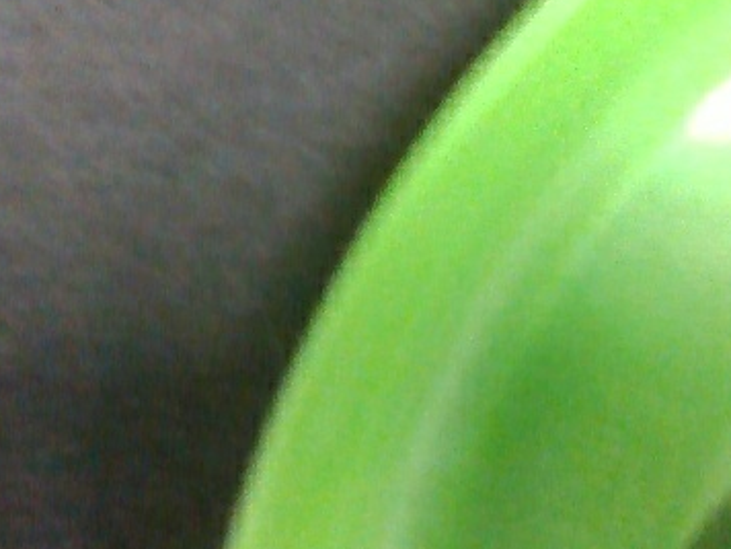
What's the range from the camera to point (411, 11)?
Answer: ~11.2 cm.
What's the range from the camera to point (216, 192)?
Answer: ~11.4 cm.
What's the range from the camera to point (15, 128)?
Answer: ~11.5 cm.
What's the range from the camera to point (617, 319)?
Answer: ~11.0 cm.
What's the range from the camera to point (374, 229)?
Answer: ~9.1 cm.
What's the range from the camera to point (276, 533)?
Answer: ~9.5 cm.
